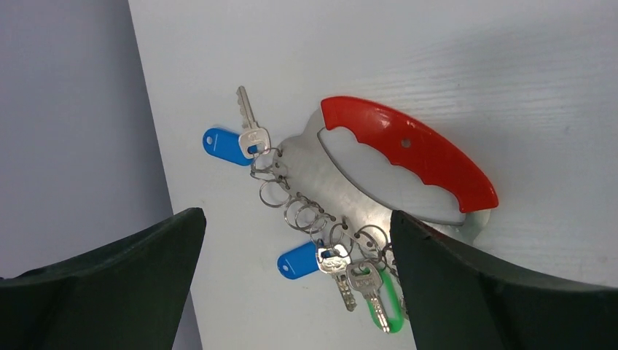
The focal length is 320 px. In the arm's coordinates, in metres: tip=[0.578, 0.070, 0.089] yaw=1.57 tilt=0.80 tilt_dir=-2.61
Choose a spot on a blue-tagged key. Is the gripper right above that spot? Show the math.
Blue-tagged key: at (219, 140)
Going straight down, the gripper lands at: (347, 185)
Error right in the picture: about -0.105 m
Error up in the picture: about 0.024 m
Picture right, in the arm's axes = (cos(yaw), sin(yaw)) = (cos(1.57), sin(1.57)) = (0.001, 1.000)
Picture up, in the arm's axes = (-sin(yaw), cos(yaw)) = (-1.000, 0.001)
Move = error right * picture right + error up * picture up = -0.105 * (0.001, 1.000) + 0.024 * (-1.000, 0.001) = (-0.024, -0.105) m
Target = tip + move = (0.578, 0.070) + (-0.024, -0.105) = (0.554, -0.035) m
Distance to move = sqrt((-0.024)^2 + (-0.105)^2) = 0.108 m
Lined up (within 0.02 m)? 0.108 >= 0.02, so no
